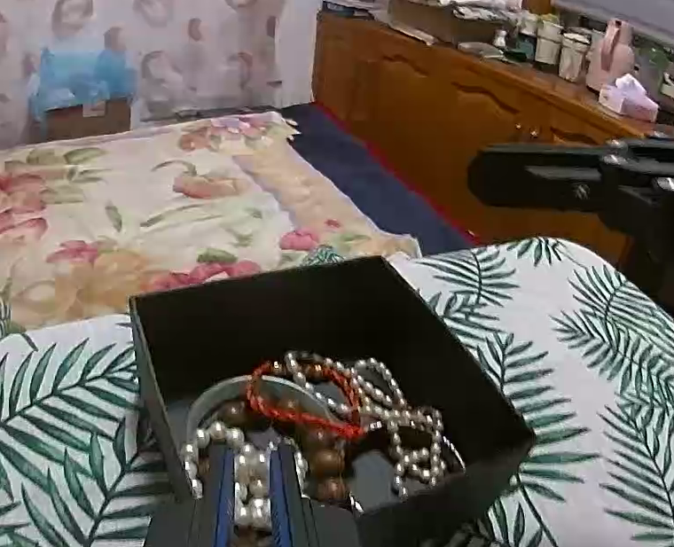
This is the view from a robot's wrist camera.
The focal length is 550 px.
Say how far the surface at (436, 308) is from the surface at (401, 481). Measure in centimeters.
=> 14.3 cm
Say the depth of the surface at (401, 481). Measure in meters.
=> 0.223 m
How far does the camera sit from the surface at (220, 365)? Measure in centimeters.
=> 25.5 cm
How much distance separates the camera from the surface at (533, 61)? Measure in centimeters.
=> 168.6 cm
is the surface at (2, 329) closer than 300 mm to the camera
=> nope
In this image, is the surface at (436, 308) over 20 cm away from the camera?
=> yep
